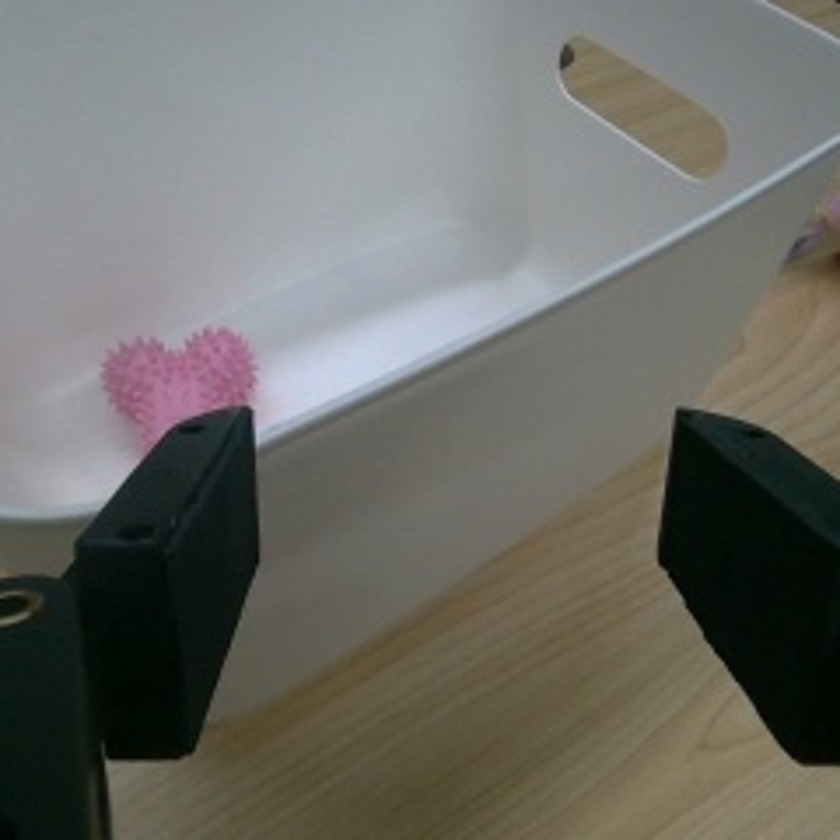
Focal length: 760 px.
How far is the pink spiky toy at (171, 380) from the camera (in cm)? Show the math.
True size ≈ 5.4 cm
Edges: (114, 409), (246, 344)
Size in the image = √((246 − 114)² + (409 − 344)²) = 147 px
Depth = focal length × true size ÷ size in the image = 760 × 5.4 ÷ 147 = 27.9 cm
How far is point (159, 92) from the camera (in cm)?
25.8
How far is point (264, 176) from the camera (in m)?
0.307
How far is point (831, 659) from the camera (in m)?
0.071
